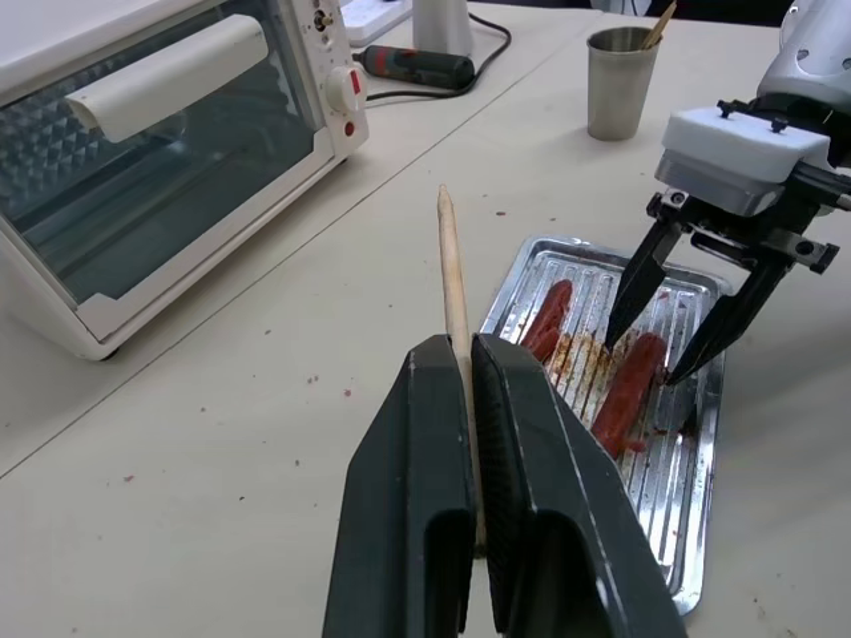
Query: The cup — how wide is it in reality? In mm, please.
Result: Roughly 51 mm
Query: Find the depth of the tray. In mm, please.
Result: Roughly 261 mm
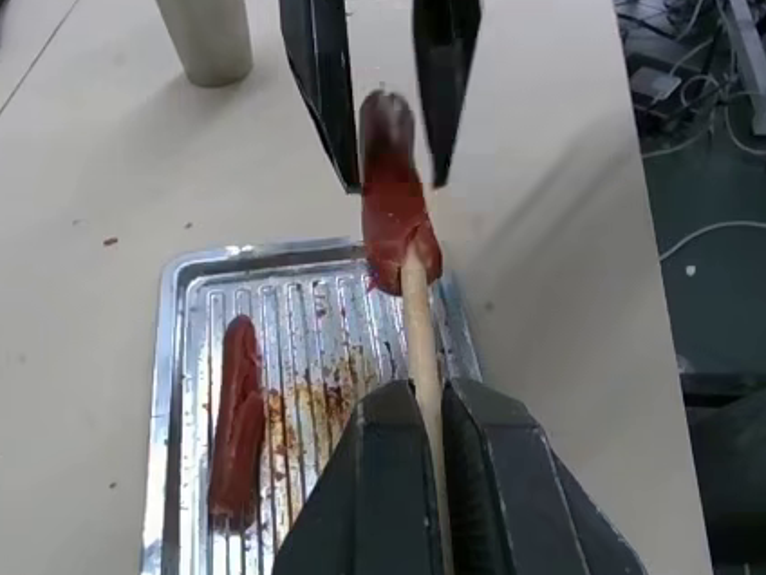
Query: The sausage at pixel (232,492) — how wide is it in reality? In mm, please.
Result: Roughly 18 mm
Query: Find the depth of the tray. In mm, please.
Result: Roughly 327 mm
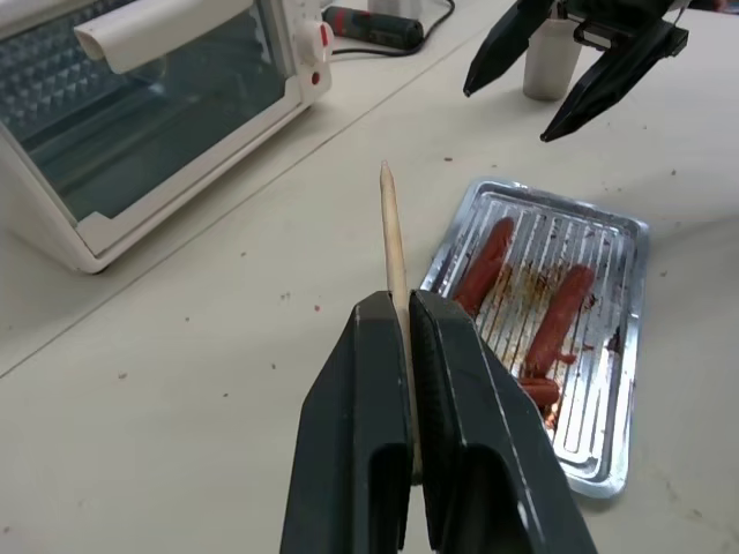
Query: Find the depth of the tray at pixel (560,231). In mm, please.
Result: Roughly 350 mm
